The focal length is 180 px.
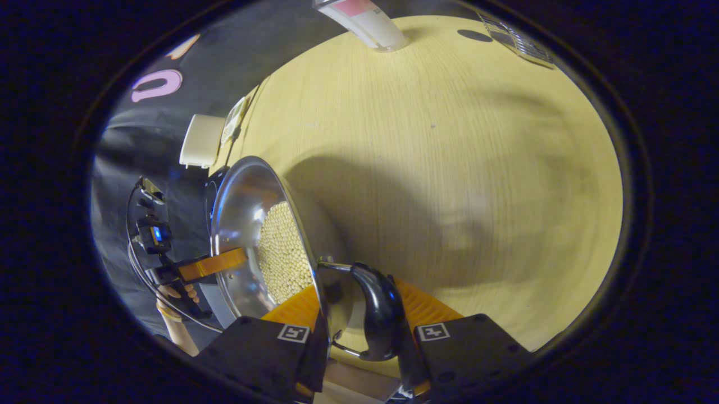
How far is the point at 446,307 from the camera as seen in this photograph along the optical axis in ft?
0.27

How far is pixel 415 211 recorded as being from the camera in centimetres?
15.2

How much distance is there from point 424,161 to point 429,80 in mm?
107

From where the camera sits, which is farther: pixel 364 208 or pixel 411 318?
pixel 364 208

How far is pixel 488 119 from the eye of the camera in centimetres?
10.9

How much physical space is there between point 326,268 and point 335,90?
0.24 metres

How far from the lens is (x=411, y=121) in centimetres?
14.9

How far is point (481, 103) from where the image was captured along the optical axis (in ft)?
0.36

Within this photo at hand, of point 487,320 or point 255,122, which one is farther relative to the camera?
point 255,122

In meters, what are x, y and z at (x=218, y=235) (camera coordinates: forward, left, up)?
(0.236, 0.244, -0.057)

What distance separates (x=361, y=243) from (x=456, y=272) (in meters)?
0.10

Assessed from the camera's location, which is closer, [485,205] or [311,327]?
[311,327]

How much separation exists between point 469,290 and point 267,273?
27.2 centimetres

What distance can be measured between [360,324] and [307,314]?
131mm

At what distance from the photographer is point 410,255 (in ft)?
0.51

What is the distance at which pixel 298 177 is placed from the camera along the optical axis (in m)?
0.23

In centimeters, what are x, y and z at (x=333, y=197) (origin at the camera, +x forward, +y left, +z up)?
(20.1, 3.0, 1.2)

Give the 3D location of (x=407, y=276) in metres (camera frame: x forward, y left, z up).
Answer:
(0.155, -0.045, -0.075)

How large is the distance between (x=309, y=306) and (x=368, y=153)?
160mm

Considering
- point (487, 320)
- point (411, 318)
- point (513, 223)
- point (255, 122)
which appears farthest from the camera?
point (255, 122)

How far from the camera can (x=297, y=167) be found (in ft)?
0.78

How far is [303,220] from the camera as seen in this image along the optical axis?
10.9 cm

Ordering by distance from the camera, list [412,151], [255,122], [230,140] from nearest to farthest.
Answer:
1. [412,151]
2. [255,122]
3. [230,140]
